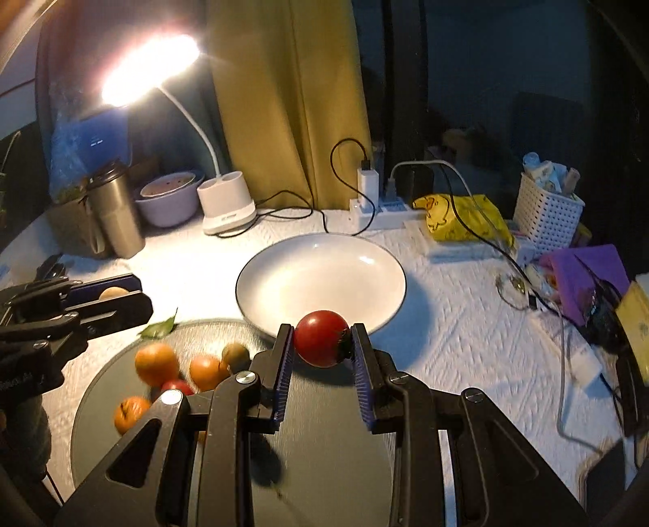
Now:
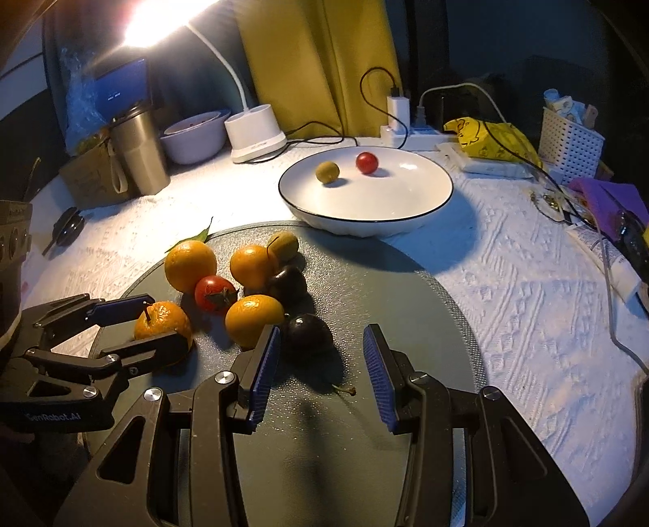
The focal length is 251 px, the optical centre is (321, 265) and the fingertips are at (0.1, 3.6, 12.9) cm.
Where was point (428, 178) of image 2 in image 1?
[382, 277]
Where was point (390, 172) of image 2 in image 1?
[346, 268]
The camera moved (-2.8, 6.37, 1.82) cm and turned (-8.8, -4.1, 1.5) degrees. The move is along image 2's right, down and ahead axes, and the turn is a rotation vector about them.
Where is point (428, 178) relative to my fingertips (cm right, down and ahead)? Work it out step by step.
Match in image 1: (382, 277)
Lens distortion: too large to triangulate
Estimated depth: about 24.7 cm
Right of the camera: about 11.8 cm
Down from the camera: about -9.5 cm
From the fingertips = (right, down, depth) - fingertips = (11.8, -9.5, 24.7) - (0.1, 3.6, 12.9) = (11.7, -13.1, 11.8) cm
Between the fingers? no
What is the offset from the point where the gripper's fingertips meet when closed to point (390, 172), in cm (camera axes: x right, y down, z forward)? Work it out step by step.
Match in image 1: (346, 268)
Lens distortion: too large to triangulate
Estimated depth: about 28.2 cm
Right of the camera: about 8.4 cm
Down from the camera: about -11.3 cm
From the fingertips = (right, down, depth) - fingertips = (8.4, -11.3, 28.2) - (0.1, 3.6, 12.9) = (8.3, -14.9, 15.3) cm
Between the fingers? no
